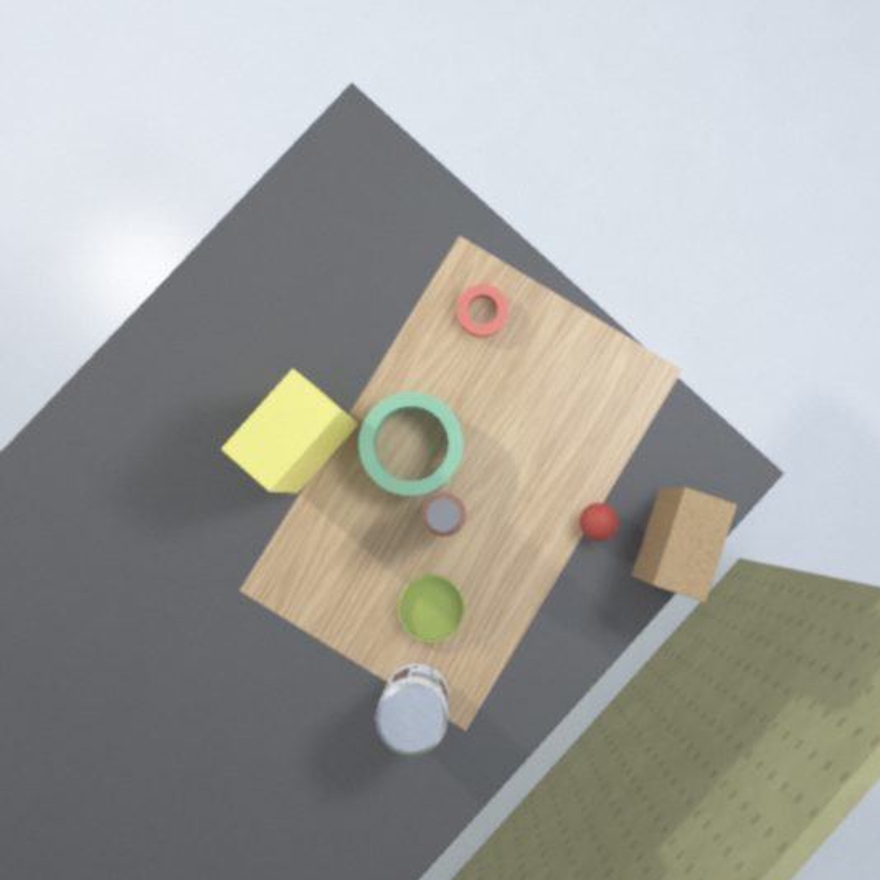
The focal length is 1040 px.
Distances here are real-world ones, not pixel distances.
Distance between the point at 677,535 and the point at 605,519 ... 10 cm
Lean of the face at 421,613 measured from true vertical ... 90 degrees
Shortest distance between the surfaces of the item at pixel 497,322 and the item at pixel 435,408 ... 8 cm
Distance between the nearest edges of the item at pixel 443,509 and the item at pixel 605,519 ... 12 cm
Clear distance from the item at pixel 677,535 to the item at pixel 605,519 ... 3 cm
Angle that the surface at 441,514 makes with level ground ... 0 degrees
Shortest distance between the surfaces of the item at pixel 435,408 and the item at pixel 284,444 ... 1 cm
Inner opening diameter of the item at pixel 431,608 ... 6 cm
